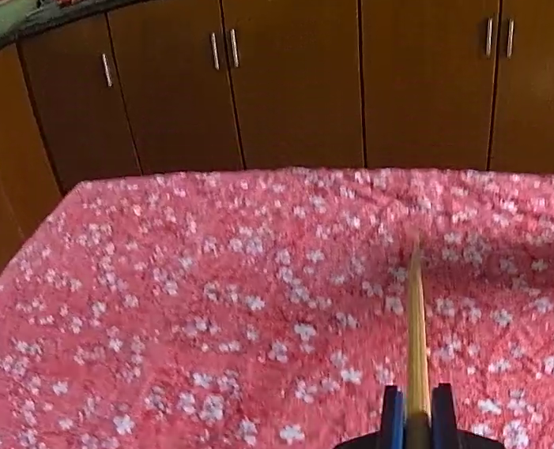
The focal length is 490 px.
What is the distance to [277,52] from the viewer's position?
134.2cm

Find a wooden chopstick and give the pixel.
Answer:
(416, 336)

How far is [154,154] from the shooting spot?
1610 mm

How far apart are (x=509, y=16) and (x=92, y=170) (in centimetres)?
145.1

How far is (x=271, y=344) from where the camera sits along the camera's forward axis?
0.858ft

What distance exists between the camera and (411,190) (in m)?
0.364

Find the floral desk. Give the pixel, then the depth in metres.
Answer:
[102, 360], 0.274 metres

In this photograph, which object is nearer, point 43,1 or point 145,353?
point 145,353

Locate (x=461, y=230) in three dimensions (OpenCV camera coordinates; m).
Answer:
(0.126, 0.003, 0.317)

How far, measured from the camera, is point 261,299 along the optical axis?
0.964 feet

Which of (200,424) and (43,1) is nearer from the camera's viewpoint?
(200,424)

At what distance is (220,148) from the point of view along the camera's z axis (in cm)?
155.6

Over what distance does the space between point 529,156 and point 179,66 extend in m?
1.117

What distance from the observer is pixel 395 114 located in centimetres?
138.0

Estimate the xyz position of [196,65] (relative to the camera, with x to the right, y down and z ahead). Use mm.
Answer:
(-262, -473, 1407)

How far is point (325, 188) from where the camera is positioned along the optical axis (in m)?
0.386

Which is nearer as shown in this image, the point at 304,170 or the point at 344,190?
the point at 344,190

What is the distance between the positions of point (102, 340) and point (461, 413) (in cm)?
21.6

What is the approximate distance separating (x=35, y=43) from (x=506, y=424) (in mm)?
1746
